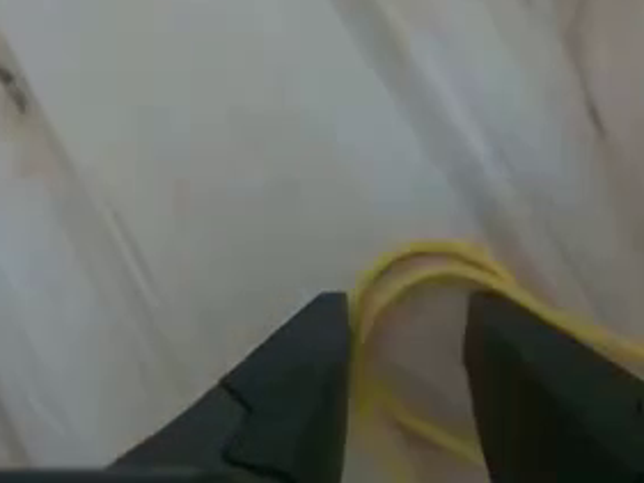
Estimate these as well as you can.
[request] Is point (x=331, y=184) nearer than 70 mm to the camera or not? Write 1 for yes and 0 for no.
[reply] 0
[request] From this vantage point, how far off is point (x=230, y=159)? Use millimeters.
[reply] 117 mm.
[request] Given 57 mm, is point (x=619, y=85) nearer the camera than that? Write 1 for yes and 0 for no.
[reply] 0
[request] Estimate the real-world distance between point (x=122, y=140) and point (x=331, y=184). Use millimeters.
[reply] 34 mm.
[request] Tell me if point (x=122, y=140) is beyond 150 mm from the camera. Write 1 for yes and 0 for no.
[reply] 0
[request] depth of point (x=40, y=287)
Use millimeters.
[reply] 118 mm.
[request] Quick one: depth of point (x=551, y=97)? Use millimeters.
[reply] 114 mm.
